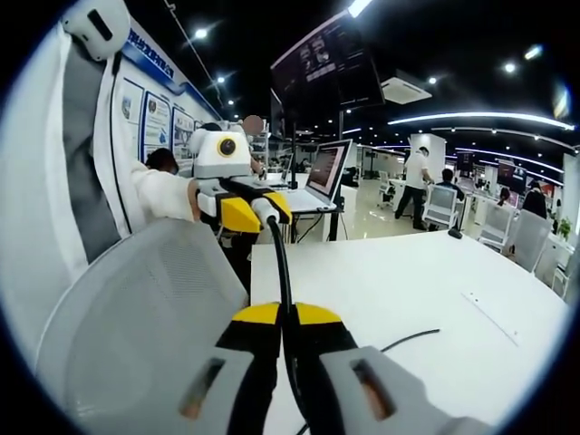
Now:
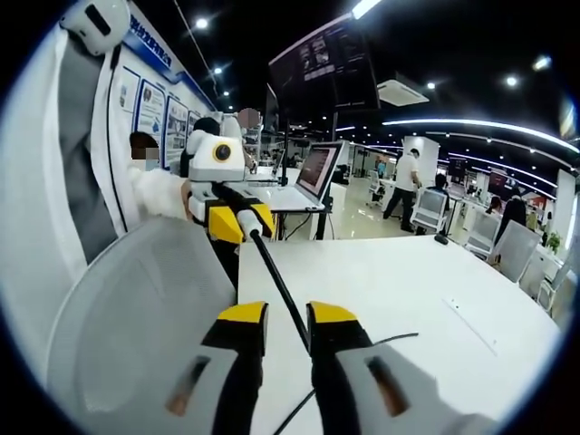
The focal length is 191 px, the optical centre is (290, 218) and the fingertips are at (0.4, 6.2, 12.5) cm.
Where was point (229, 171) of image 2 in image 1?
[236, 166]
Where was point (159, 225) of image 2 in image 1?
[165, 226]
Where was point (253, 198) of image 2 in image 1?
[264, 189]
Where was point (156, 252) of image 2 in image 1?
[162, 253]
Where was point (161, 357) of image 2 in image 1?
[168, 361]
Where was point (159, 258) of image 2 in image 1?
[165, 260]
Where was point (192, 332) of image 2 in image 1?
[202, 335]
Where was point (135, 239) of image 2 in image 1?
[139, 240]
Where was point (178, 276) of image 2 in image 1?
[186, 279]
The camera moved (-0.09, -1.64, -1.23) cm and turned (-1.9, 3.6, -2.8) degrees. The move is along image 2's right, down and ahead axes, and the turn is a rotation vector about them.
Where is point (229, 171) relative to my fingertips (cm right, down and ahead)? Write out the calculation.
In image 1: (236, 166)
Lens distortion: small
With the camera's turn undone = (236, 166) rotated by (1.9, -3.6, 2.8) degrees = (225, 155)
Disparity in y = 155 - 171 = -16 px
Pixels from centre = 155 - 218 = -63 px
Depth = (focal length * move down - pixels from centre * move ahead) / disparity = (191 * (-1.64) - (-63) * (-1.23)) / (-16) = (-313.24 - 77.49) / (-16) = -390.73 / (-16) = 24.4 cm
Right of the camera: about -8.2 cm
Down from the camera: about -6.3 cm
Offset = (right, down, depth) - fingertips = (-8.2, -6.3, 24.4) - (0.4, 6.2, 12.5) = (-8.6, -12.5, 11.9) cm
If I closed now, would that point be between the fingertips? no
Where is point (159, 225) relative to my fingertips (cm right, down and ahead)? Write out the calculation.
In image 1: (165, 226)
Lens distortion: too large to triangulate
Depth: about 25.2 cm
Right of the camera: about -20.8 cm
Down from the camera: about 1.0 cm
Offset = (right, down, depth) - fingertips = (-20.8, 1.0, 25.2) - (0.4, 6.2, 12.5) = (-21.2, -5.2, 12.7) cm
If I closed now, would that point be between the fingertips? no
